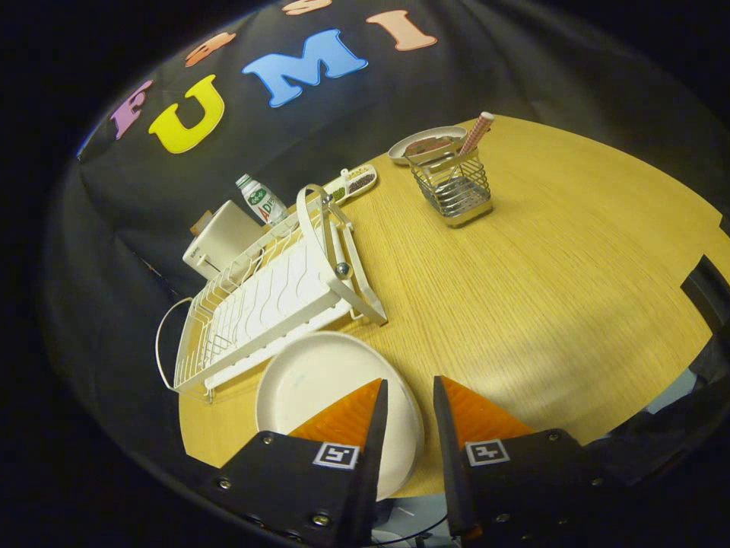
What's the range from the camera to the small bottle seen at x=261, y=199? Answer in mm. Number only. 479
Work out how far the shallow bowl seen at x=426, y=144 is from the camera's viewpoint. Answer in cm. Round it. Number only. 47
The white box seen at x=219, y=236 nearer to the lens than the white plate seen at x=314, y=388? No
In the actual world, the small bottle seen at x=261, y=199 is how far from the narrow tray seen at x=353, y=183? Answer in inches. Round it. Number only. 8
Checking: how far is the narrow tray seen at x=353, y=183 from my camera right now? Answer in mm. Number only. 525
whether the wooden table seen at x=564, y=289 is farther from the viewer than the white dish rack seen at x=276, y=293 No
